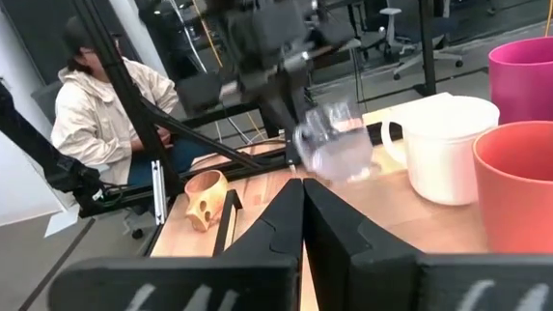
Is the white mug at pixel 444,123 inside 600 millimeters of the manipulator's finger tips?
Answer:
yes
Quick check: fingertips to the orange tumbler, along the approach axis, how far? Use a full sentence.
Answer:
Along the gripper's pointing direction, the orange tumbler lies ahead of the fingertips by 130 millimeters.
What's the horizontal offset of the orange tumbler from the tool tip in this view? Use a full sentence.
Answer:
The horizontal offset in the image from the tool tip to the orange tumbler is 187 millimeters right.
